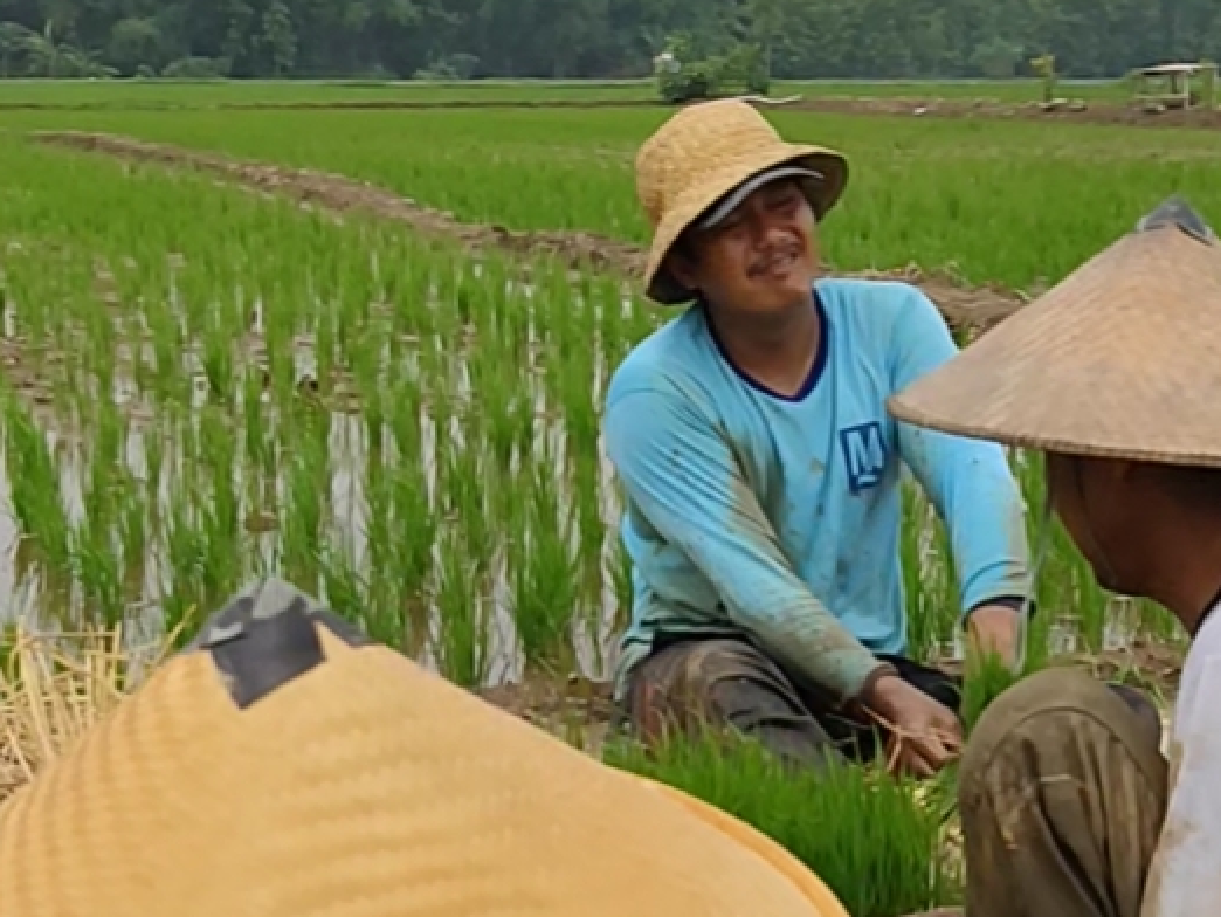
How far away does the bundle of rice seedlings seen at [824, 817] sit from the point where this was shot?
~351.6 cm.
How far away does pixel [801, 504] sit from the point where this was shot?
~399.6 cm.
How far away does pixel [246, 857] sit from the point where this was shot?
~142.6 cm.
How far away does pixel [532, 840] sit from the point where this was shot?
~146.4 cm.
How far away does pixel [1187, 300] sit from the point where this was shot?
~249.1 cm.
